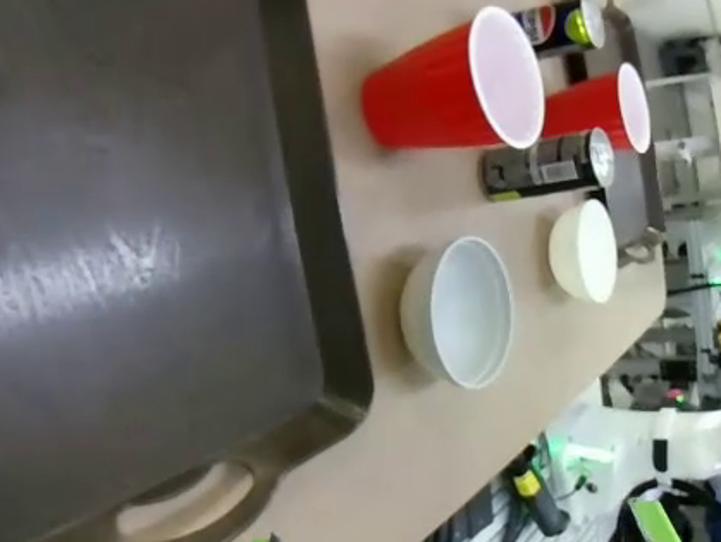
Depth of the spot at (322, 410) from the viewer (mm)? 395
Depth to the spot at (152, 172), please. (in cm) 31.8
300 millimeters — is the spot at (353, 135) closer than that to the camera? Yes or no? no
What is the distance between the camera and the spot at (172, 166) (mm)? 329
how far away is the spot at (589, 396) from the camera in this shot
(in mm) 1068
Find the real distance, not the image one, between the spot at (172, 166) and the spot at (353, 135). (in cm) 15.0
